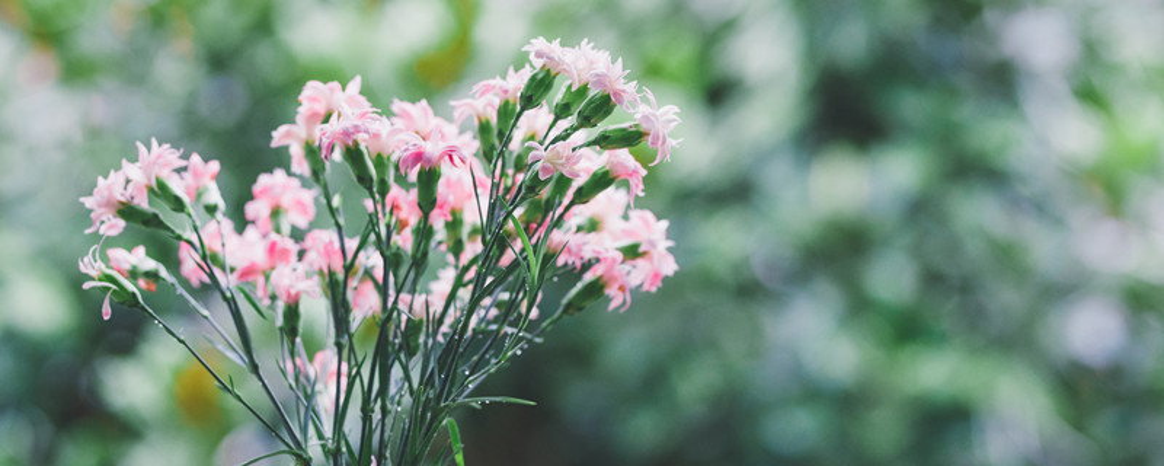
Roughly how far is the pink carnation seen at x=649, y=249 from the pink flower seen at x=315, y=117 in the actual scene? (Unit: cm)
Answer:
roughly 16.1 centimeters
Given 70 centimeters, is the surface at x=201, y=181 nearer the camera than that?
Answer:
yes
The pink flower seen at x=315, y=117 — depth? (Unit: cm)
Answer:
roughly 54.8 centimeters
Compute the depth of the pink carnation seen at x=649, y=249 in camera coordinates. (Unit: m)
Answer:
roughly 0.551 meters
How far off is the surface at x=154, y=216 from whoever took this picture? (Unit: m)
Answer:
roughly 0.538 meters
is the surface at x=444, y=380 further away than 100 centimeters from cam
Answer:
no
